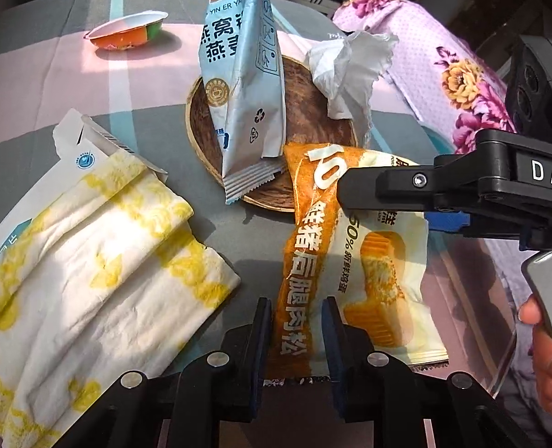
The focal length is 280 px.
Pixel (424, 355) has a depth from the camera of thirteen centimetres.
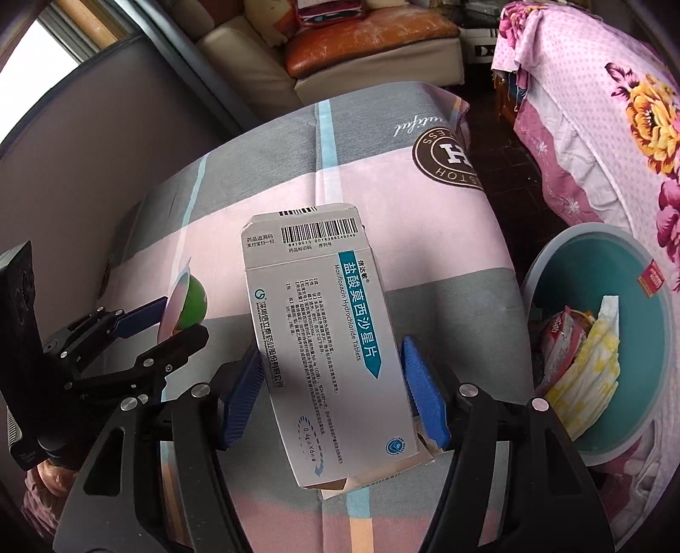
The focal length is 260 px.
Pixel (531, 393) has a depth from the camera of twelve centimetres.
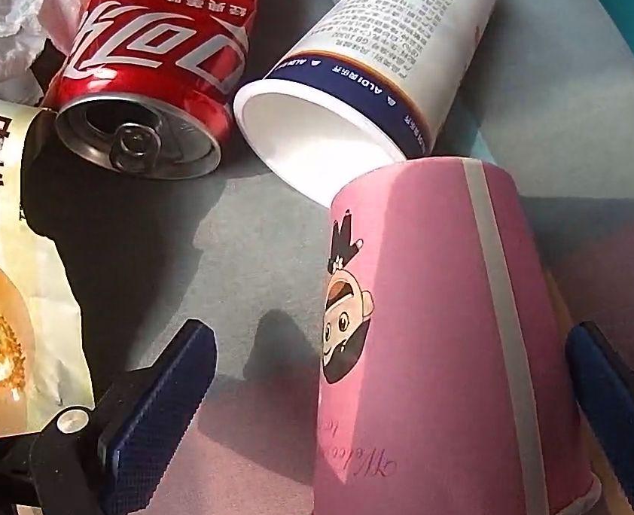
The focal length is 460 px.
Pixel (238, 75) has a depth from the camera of thirteen centimetres.
